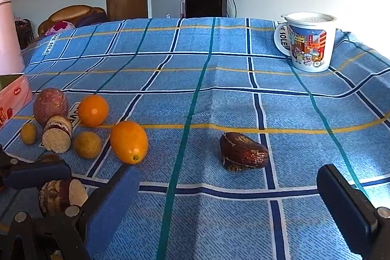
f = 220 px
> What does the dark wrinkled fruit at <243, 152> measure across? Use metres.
0.037 m
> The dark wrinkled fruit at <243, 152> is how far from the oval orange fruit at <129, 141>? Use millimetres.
91 mm
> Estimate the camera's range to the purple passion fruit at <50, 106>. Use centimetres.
18.3 cm
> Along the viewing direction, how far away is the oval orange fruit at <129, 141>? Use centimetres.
16.0 cm
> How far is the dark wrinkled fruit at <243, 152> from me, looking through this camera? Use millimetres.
157 mm
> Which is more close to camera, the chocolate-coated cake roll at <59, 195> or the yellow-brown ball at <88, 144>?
the chocolate-coated cake roll
